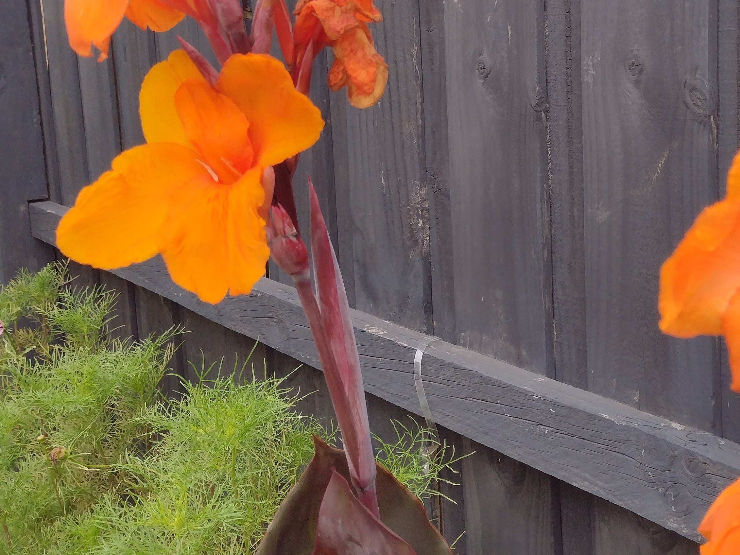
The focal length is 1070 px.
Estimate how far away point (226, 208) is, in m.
0.411
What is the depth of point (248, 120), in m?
0.432
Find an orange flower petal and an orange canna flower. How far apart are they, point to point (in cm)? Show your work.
Orange flower petal: at (737, 533), depth ≈ 38.0 cm
Orange canna flower: at (196, 177), depth ≈ 42.7 cm
Difference across the image ≈ 24.1 cm
Depth difference = 42.7 − 38.0 = 4.7 cm
Total distance = √(difference across the image² + depth difference²) = √(24.1² + 4.7²) = 24.6 cm
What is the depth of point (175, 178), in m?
0.422
